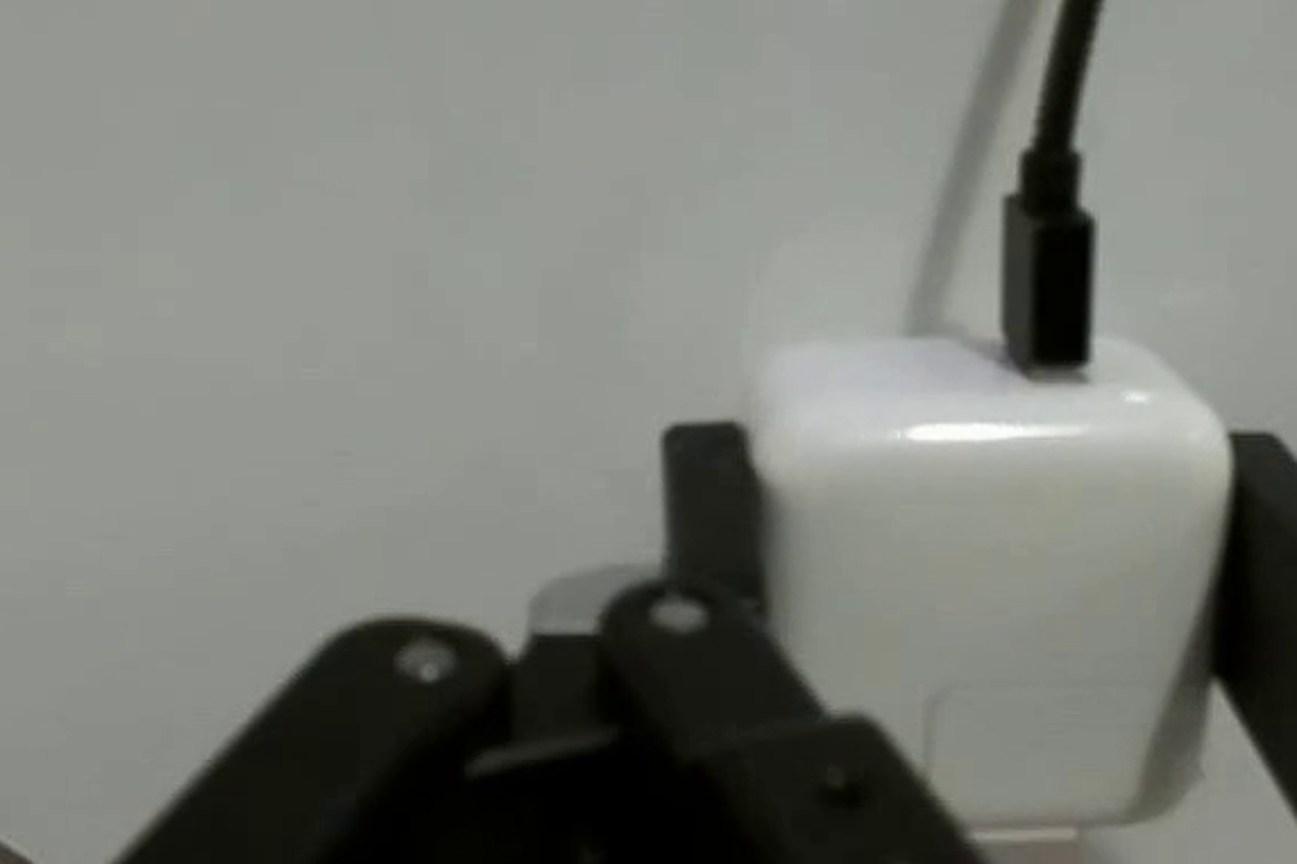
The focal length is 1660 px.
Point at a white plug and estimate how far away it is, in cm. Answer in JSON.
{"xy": [989, 497], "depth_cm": 15.7}
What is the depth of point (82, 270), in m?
0.191
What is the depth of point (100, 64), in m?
0.183
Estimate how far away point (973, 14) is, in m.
0.176
